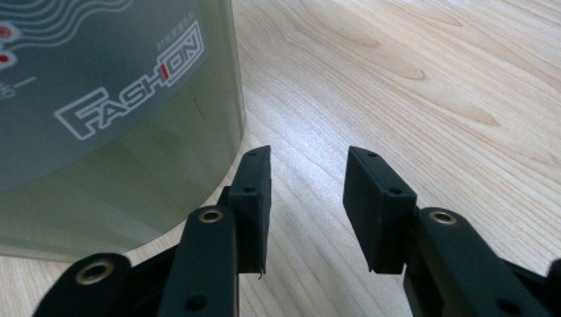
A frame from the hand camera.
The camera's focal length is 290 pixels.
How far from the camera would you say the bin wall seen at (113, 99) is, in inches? Maybe 2.9 inches.
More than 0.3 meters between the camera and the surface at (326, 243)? no
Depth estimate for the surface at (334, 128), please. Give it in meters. Looks like 0.173 meters.
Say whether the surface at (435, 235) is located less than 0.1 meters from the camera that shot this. yes
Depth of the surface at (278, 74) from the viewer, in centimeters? About 19.9 centimeters.
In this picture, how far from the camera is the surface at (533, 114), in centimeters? That's 16.8 centimeters.
